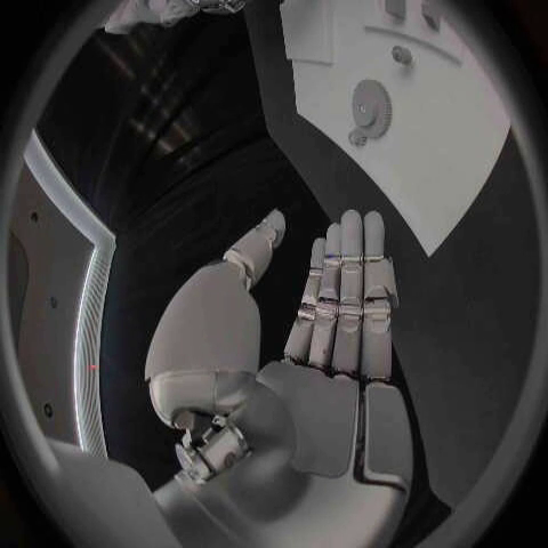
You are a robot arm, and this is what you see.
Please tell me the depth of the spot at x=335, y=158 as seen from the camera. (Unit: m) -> 0.253 meters
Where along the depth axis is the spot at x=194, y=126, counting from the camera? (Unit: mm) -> 987 millimeters
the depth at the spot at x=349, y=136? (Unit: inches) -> 6.0 inches
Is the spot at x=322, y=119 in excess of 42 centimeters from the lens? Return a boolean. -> False
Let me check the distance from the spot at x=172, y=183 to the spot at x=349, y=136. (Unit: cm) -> 161.5 centimeters
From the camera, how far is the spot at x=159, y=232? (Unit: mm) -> 1021 millimeters
